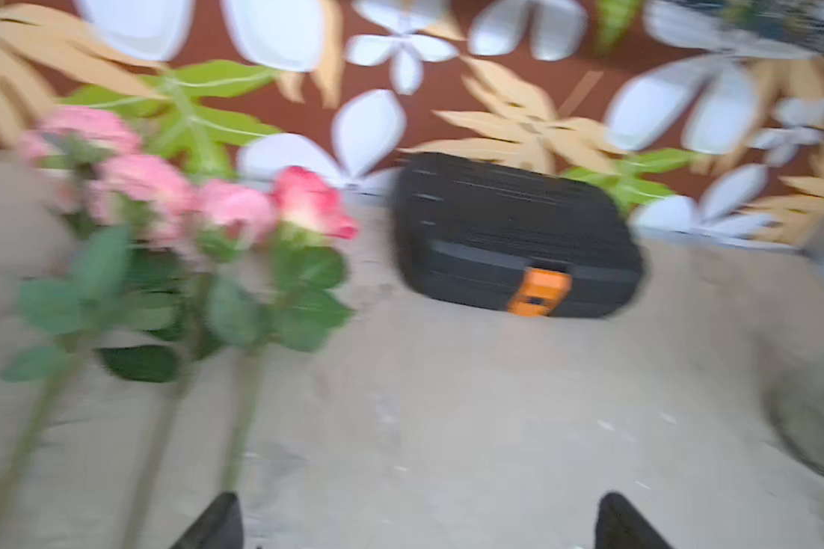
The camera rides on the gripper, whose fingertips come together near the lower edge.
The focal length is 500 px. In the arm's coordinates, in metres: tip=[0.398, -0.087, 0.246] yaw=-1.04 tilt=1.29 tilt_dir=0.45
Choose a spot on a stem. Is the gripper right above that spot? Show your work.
Stem: pixel (2, 489)
Where the gripper would land: below the picture
Offset right in the picture ~ -0.172 m
Offset up in the picture ~ 0.077 m
Picture right, in the arm's axes = (cos(yaw), sin(yaw)) = (cos(-1.04), sin(-1.04)) = (0.506, -0.862)
Picture up, in the arm's axes = (-sin(yaw), cos(yaw)) = (0.862, 0.506)
Move = offset right * picture right + offset up * picture up = -0.172 * (0.506, -0.862) + 0.077 * (0.862, 0.506) = (-0.021, 0.187) m
Target = tip + move = (0.398, -0.087) + (-0.021, 0.187) = (0.377, 0.100) m
Length of the move = sqrt((-0.021)**2 + 0.187**2) = 0.188 m
Lined up (within 0.02 m)? 0.188 >= 0.02, so no
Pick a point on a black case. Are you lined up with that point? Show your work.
Black case: pixel (486, 221)
Where the gripper would land: below the picture
Offset right in the picture ~ 0.111 m
Offset up in the picture ~ 0.304 m
Picture right, in the arm's axes = (cos(yaw), sin(yaw)) = (cos(-1.04), sin(-1.04)) = (0.506, -0.862)
Picture up, in the arm's axes = (-sin(yaw), cos(yaw)) = (0.862, 0.506)
Move = offset right * picture right + offset up * picture up = 0.111 * (0.506, -0.862) + 0.304 * (0.862, 0.506) = (0.318, 0.058) m
Target = tip + move = (0.398, -0.087) + (0.318, 0.058) = (0.716, -0.029) m
Length of the move = sqrt(0.318**2 + 0.058**2) = 0.323 m
Lined up (within 0.02 m)? 0.323 >= 0.02, so no
